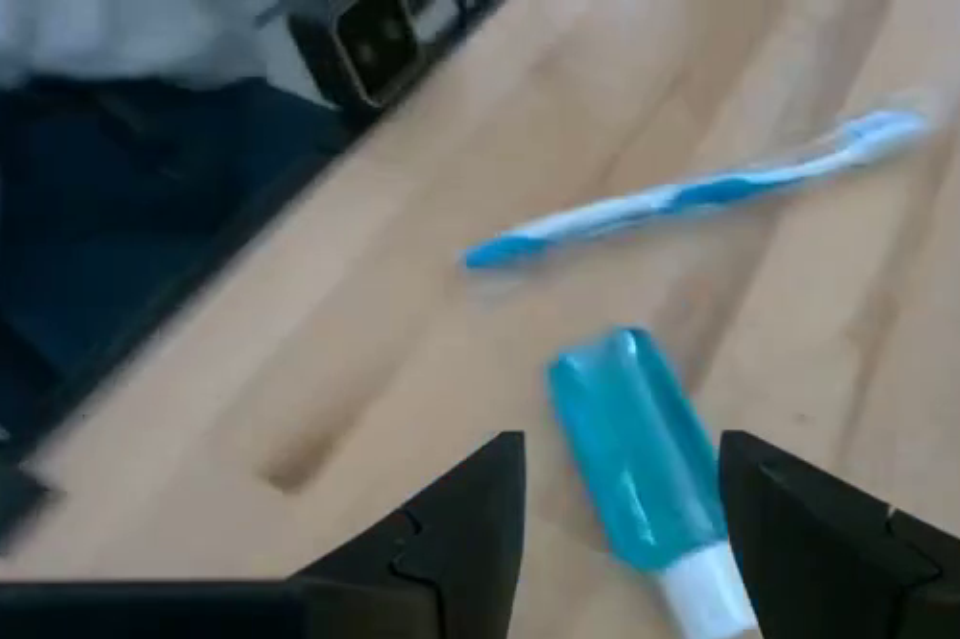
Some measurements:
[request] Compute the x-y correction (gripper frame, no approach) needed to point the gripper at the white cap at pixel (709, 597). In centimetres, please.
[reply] You'd move 2.7 centimetres right and 5.8 centimetres down.
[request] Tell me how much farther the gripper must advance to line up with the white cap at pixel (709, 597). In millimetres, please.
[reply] About 28 millimetres.
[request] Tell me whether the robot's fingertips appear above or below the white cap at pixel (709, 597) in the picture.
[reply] In the picture, the robot's fingertips are above the white cap at pixel (709, 597).
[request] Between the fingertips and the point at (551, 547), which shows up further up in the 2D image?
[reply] In the 2D image, the fingertips appear further up.
